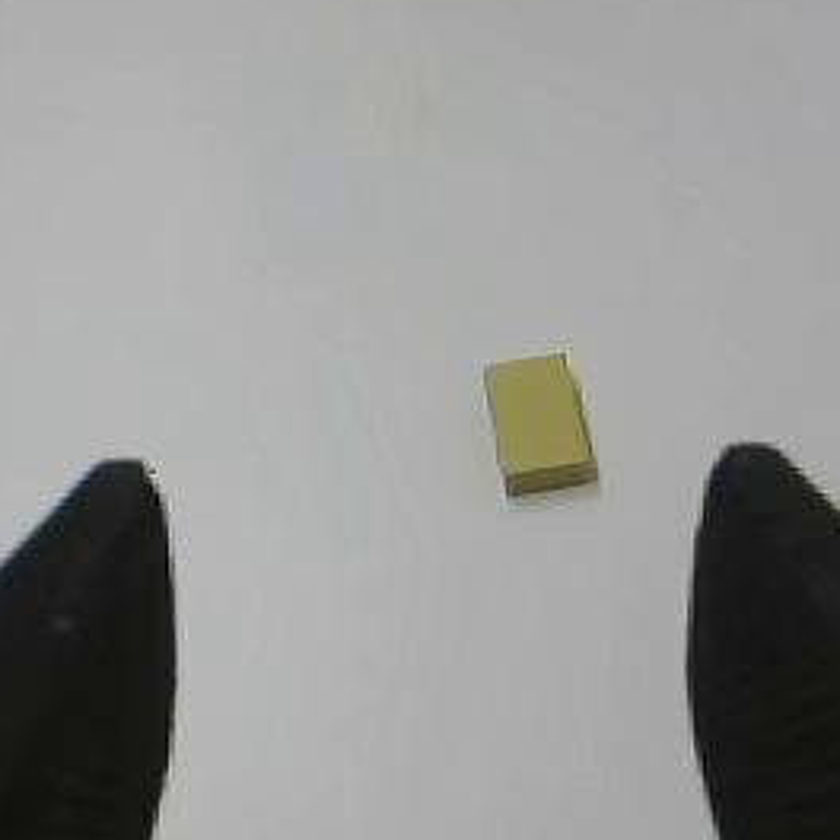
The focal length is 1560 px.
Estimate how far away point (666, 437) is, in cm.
38.0
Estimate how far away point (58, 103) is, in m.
0.460
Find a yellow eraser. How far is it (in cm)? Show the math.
Pixel: (532, 396)
Endpoints: (530, 362), (551, 487)
Apparent size = sqrt((551 - 530)^2 + (487 - 362)^2) = 127 px
Actual size: about 3.1 cm
Distance from the camera = focal length * actual size / apparent size = 1560 * 3.1 / 127 = 38.1 cm
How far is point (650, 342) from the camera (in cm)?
39.7
